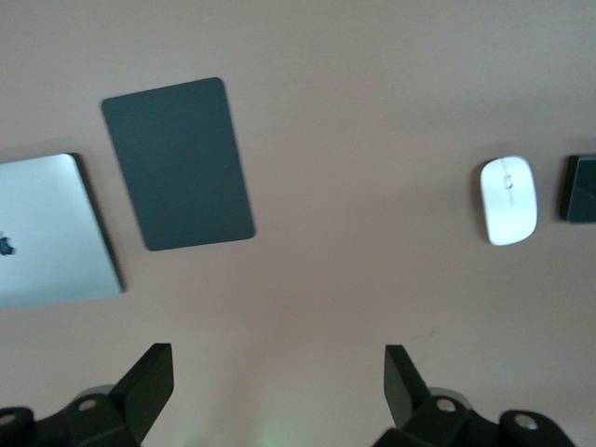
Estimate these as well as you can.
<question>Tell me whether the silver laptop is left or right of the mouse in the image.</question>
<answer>left</answer>
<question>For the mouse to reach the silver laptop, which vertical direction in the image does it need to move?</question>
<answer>down</answer>
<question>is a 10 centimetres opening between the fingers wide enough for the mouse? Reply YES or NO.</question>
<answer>YES.</answer>
